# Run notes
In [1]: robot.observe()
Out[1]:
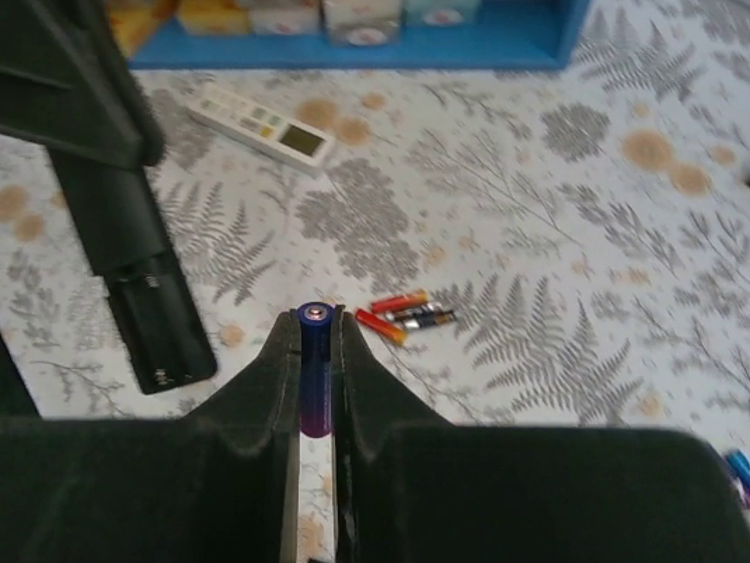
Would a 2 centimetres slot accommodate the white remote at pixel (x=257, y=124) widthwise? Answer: no
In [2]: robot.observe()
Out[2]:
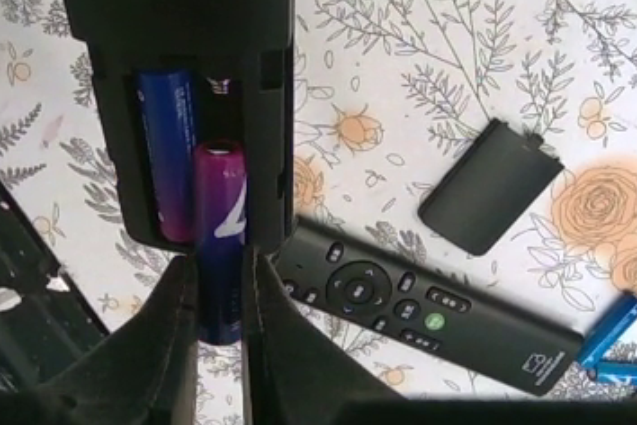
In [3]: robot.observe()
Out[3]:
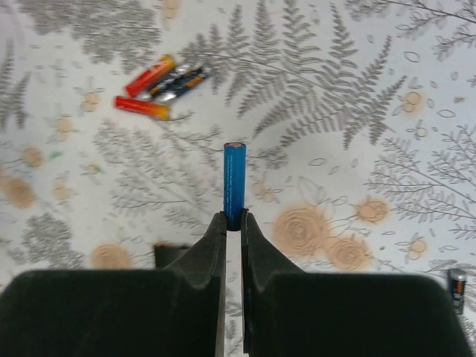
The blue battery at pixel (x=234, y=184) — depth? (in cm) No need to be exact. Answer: 14 centimetres
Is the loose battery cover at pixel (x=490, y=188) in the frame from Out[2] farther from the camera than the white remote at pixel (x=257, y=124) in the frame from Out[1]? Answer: no
